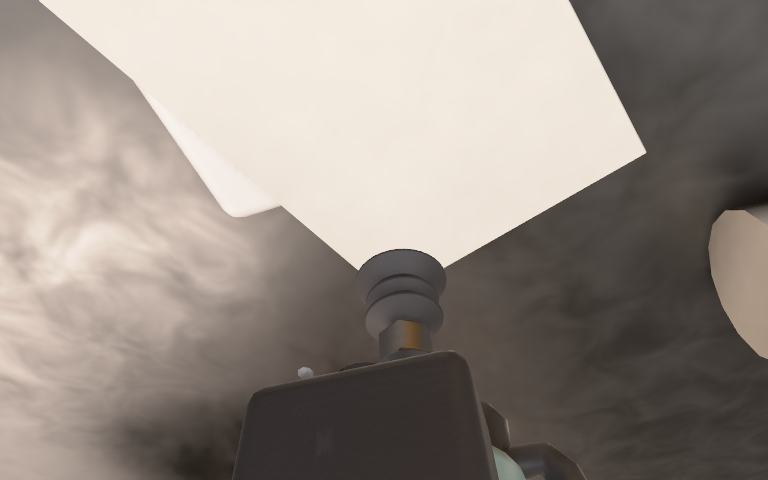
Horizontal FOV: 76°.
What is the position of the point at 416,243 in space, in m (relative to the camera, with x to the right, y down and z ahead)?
(0.018, 0.002, 0.275)

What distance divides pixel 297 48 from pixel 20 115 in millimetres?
180

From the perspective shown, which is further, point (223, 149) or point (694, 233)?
point (694, 233)

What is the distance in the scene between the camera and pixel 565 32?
0.666 ft

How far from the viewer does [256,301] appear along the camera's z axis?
0.38 meters

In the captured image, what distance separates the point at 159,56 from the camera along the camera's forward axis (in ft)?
0.67

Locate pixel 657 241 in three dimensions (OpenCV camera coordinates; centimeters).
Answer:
(19.4, 0.1, 35.0)

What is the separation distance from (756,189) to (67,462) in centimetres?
67.5

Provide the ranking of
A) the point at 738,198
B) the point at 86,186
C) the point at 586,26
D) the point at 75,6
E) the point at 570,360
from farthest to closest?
the point at 570,360, the point at 738,198, the point at 86,186, the point at 586,26, the point at 75,6

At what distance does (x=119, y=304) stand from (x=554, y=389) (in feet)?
1.27

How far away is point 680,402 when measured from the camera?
1.611 feet

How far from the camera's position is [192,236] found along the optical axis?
1.094 ft

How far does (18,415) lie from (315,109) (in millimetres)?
458

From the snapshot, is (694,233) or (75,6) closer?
(75,6)

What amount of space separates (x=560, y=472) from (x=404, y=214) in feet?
0.61

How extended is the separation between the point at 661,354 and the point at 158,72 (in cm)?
44.6

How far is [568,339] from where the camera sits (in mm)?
420

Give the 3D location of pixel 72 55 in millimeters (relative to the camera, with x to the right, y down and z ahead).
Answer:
(-160, -95, 254)

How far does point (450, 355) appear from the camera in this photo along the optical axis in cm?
6.4

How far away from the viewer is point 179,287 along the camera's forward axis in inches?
14.34

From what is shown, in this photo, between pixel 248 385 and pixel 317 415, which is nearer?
pixel 317 415

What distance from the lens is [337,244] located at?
0.897ft

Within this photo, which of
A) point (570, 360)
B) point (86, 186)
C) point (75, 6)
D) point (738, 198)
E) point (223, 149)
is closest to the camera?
point (75, 6)
